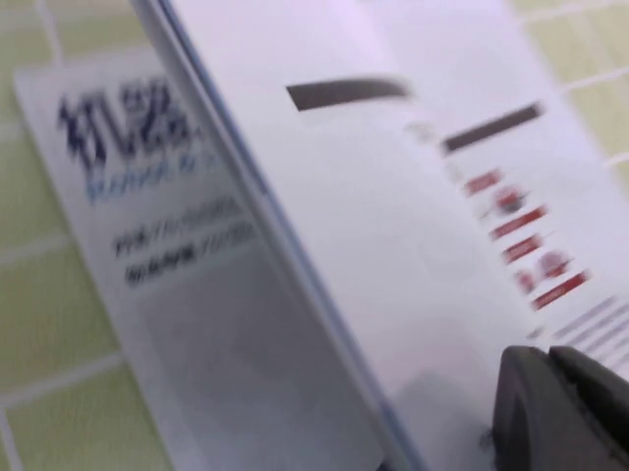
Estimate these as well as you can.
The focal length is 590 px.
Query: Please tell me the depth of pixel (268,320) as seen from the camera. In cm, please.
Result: 23.6
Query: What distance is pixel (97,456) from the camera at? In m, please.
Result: 0.199
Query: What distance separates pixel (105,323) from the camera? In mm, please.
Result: 217
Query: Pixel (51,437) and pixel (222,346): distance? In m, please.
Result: 0.064
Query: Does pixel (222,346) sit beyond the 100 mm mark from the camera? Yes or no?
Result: Yes.
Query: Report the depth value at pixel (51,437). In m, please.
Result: 0.197
